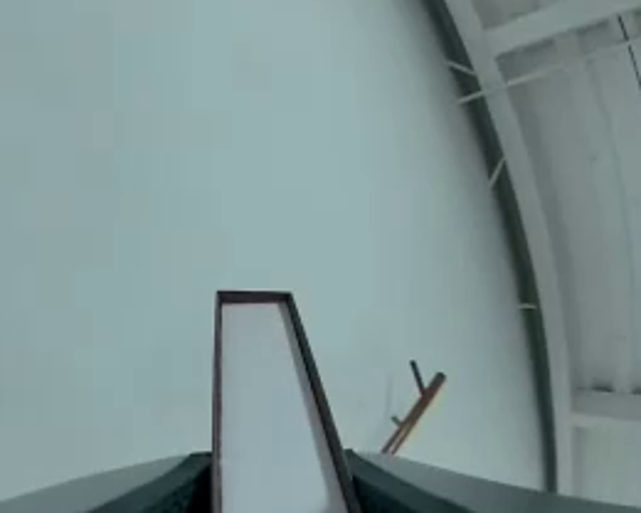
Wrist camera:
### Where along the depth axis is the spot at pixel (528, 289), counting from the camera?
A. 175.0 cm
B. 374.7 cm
A

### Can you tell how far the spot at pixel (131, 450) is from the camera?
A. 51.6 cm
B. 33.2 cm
A

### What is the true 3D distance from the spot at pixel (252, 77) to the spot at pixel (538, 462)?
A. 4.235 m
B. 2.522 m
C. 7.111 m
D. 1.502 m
B

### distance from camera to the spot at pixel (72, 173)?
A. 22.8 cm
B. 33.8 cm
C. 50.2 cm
C

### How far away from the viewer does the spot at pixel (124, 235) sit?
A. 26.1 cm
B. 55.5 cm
B

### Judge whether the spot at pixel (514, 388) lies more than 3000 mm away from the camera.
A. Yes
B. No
B

